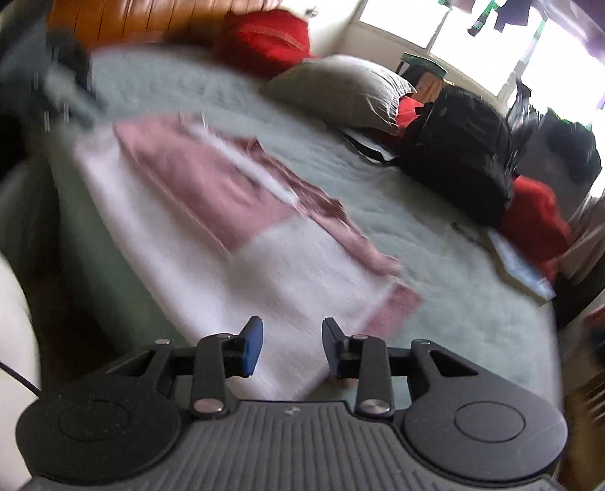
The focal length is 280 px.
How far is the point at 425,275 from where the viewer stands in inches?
15.48

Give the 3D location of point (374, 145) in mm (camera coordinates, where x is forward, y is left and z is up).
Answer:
(727, -231, 325)

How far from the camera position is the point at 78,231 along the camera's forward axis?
0.862 feet

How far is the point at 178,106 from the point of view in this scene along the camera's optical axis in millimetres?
482

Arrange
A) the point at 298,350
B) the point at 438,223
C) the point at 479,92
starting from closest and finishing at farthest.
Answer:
the point at 298,350
the point at 438,223
the point at 479,92

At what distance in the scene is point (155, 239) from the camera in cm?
25.9

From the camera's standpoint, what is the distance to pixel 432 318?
337 mm

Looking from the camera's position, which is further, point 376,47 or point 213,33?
point 376,47

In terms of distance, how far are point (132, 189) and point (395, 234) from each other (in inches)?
15.29

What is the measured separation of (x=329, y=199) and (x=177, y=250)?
0.782 feet

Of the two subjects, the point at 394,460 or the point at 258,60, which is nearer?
the point at 394,460

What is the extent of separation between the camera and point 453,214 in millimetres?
622

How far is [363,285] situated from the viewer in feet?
1.03

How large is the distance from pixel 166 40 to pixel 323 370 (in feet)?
5.01

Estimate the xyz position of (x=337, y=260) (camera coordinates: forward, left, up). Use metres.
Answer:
(0.325, -0.052, -0.001)

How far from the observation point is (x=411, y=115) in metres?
0.89

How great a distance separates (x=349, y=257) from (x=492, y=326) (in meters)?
0.30
